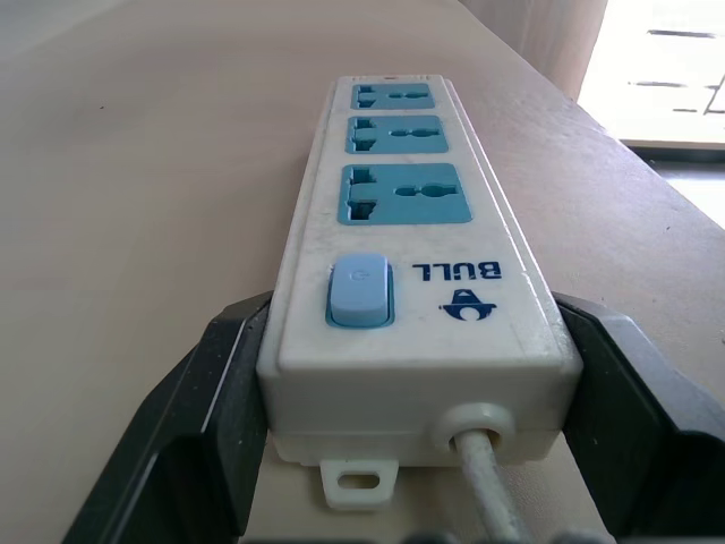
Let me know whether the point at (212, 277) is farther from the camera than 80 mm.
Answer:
yes
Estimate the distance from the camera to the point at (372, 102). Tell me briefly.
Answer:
Approximately 178 mm.
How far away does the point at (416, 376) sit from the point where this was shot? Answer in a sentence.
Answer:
The point at (416, 376) sits about 76 mm away.
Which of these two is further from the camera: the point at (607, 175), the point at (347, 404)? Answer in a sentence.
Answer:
The point at (607, 175) is farther.
